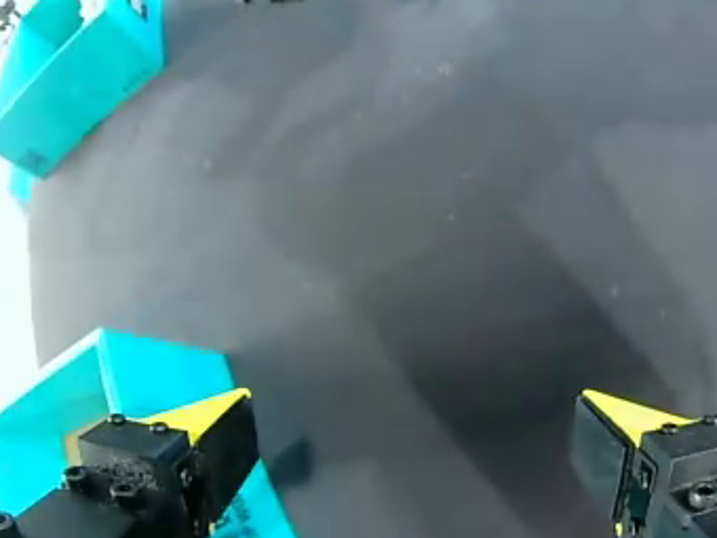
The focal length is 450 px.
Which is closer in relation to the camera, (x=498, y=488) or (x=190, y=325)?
(x=498, y=488)

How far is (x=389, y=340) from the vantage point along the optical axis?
342 mm

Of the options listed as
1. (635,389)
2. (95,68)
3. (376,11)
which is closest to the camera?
(635,389)

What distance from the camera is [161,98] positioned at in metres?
0.523

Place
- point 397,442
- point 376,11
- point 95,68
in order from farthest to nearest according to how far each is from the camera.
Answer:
point 95,68, point 376,11, point 397,442

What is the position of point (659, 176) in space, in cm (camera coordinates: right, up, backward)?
(24.2, 7.2, -29.6)

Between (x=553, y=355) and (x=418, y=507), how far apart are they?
0.153m

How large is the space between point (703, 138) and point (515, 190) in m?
0.182

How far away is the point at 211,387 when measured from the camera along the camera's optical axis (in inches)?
13.85

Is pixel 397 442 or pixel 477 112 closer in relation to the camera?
pixel 397 442

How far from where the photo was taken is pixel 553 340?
0.300 metres

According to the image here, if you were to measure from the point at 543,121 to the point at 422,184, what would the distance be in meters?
0.119

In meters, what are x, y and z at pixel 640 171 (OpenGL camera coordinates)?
(0.226, 0.076, -0.303)

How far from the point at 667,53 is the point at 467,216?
0.861ft

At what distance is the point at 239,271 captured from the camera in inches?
15.96

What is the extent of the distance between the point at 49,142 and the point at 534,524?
2.485 ft

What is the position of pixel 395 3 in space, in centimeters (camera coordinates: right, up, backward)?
(3.4, 29.4, -43.2)

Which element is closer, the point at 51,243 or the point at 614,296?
the point at 614,296

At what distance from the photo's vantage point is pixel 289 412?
1.165 ft

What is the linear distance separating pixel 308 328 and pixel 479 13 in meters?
0.351

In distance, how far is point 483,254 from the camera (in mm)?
333

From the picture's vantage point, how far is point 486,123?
1.180 ft

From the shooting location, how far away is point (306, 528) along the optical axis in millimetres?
325
